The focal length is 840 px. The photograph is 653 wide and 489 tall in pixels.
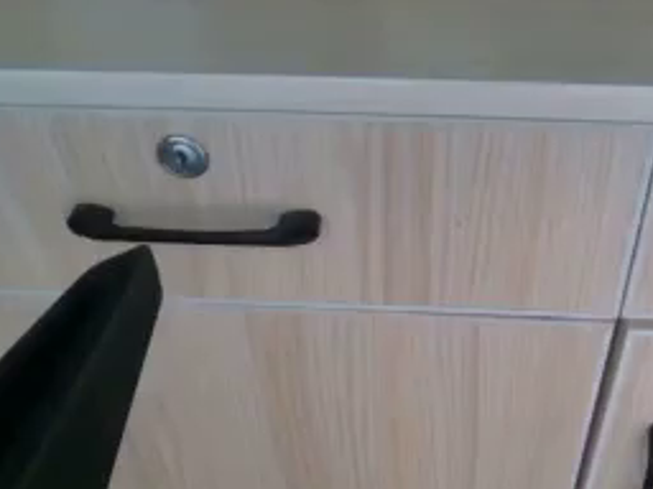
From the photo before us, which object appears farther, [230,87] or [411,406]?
[411,406]

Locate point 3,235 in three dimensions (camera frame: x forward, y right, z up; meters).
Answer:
(0.483, -0.174, 0.003)

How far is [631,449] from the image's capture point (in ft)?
1.890

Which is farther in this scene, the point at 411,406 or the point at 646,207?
the point at 411,406

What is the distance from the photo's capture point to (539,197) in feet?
1.363

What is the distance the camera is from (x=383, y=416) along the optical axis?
575 millimetres

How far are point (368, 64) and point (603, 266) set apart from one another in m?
0.172

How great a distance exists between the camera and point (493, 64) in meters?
0.377

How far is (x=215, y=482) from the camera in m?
0.673

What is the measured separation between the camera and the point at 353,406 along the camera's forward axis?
571 mm

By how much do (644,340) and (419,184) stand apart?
18.2 cm

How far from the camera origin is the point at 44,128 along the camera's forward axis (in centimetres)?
42.2

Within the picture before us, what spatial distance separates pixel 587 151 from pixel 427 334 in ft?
0.537

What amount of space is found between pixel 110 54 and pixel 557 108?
0.671 ft

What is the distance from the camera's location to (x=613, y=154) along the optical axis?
391mm

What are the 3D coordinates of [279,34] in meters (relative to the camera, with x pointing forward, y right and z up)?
(0.407, -0.021, 0.098)

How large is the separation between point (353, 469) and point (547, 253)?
273 millimetres

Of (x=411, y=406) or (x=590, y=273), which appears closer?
(x=590, y=273)

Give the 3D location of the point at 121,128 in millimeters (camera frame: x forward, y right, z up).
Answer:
(415, -95, 53)

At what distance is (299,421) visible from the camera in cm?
59.1

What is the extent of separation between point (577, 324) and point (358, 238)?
146 mm
